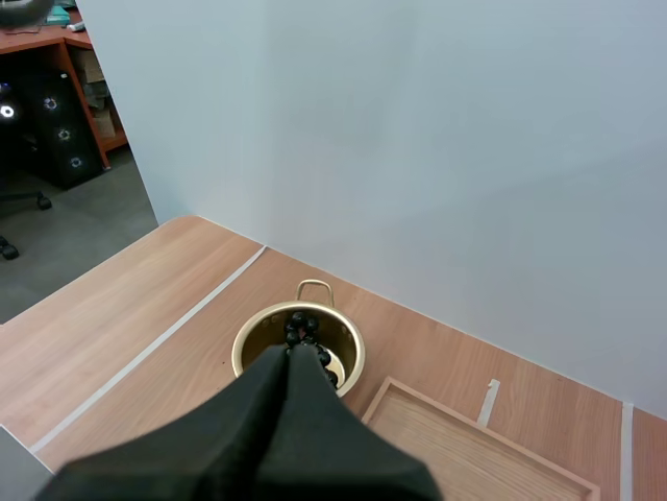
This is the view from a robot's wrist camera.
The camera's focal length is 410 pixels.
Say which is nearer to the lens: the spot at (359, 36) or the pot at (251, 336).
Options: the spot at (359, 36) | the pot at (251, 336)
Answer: the spot at (359, 36)
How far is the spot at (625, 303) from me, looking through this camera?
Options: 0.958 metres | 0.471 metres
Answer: 0.471 metres
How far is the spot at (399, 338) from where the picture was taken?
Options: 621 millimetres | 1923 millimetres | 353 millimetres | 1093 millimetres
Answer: 621 millimetres
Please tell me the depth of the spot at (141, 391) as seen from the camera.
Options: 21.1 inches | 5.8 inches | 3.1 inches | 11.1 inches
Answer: 21.1 inches
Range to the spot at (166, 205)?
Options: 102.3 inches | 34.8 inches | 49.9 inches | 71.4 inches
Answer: 34.8 inches
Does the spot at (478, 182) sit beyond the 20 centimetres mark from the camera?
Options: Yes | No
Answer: Yes
